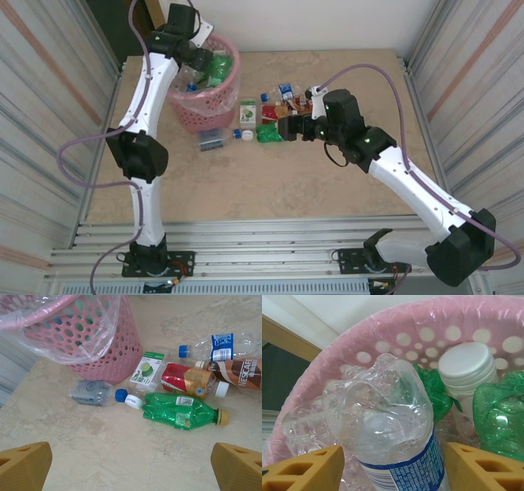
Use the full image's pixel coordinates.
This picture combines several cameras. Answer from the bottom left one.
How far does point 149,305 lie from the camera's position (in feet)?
1.834

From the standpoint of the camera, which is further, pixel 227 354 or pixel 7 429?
pixel 7 429

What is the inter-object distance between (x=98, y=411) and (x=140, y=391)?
13.3cm

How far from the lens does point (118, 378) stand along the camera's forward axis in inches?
16.72

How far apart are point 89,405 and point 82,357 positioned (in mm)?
172

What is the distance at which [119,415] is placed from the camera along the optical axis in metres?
0.396

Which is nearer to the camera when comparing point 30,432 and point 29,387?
point 30,432

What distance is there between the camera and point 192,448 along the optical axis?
1.004ft

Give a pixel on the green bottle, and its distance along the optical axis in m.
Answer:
(178, 411), 0.316 m

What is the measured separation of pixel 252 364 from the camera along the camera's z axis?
28.1 cm

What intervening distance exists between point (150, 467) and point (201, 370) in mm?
216

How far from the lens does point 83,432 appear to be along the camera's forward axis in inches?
16.14

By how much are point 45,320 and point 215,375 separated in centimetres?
32.2

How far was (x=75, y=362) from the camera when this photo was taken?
31.2 cm

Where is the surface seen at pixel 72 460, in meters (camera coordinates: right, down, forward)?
(-0.138, 0.165, 0.384)

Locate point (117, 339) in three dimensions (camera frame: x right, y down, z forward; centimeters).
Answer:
(-2.7, -10.9, 33.6)

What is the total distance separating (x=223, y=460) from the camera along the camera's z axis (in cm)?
8.2
